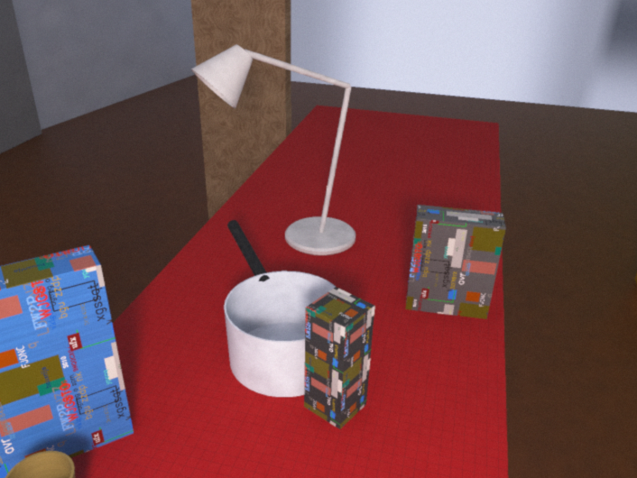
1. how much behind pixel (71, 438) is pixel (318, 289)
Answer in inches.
9.3
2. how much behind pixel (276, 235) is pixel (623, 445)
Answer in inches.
13.6
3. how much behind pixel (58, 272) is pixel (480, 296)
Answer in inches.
15.9
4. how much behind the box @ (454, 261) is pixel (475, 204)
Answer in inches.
19.7
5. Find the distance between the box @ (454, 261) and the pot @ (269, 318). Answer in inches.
14.2
